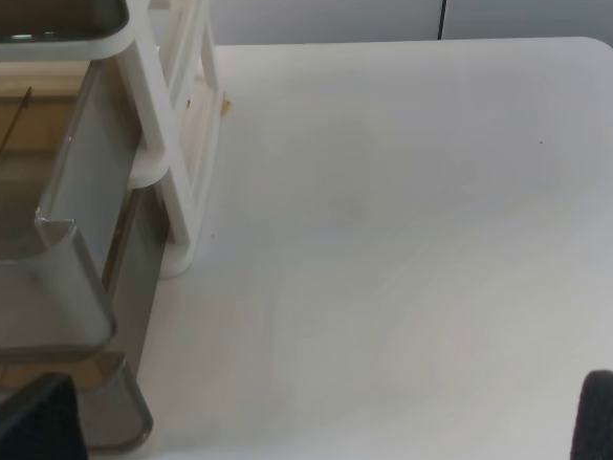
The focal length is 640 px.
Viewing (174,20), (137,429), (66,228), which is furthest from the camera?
(174,20)

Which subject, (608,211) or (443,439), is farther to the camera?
(608,211)

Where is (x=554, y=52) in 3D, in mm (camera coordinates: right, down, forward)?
(232, -166, 604)

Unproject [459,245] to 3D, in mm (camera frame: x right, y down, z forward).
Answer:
(111, 11, 465)

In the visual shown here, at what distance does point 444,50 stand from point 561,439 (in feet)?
1.217

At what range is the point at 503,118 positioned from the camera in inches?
21.59

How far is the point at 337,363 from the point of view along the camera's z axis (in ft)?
1.334

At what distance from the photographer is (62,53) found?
0.984 feet

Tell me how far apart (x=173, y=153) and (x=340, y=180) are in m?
0.161

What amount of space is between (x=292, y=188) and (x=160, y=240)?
0.390ft

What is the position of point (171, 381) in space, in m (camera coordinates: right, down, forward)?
(-0.084, 0.095, 0.399)

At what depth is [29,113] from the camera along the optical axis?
0.406 meters

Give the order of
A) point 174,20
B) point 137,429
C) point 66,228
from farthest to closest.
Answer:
point 174,20, point 137,429, point 66,228

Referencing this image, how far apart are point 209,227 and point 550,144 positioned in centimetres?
28.7

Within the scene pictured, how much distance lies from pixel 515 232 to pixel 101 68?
308mm

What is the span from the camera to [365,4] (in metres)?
0.692

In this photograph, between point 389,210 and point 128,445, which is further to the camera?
point 389,210

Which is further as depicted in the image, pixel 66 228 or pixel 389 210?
pixel 389 210

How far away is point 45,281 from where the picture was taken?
0.844ft

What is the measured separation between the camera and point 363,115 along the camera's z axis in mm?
551

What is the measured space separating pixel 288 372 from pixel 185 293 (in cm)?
9.2

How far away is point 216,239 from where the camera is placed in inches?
18.41

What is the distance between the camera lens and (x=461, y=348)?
16.27 inches
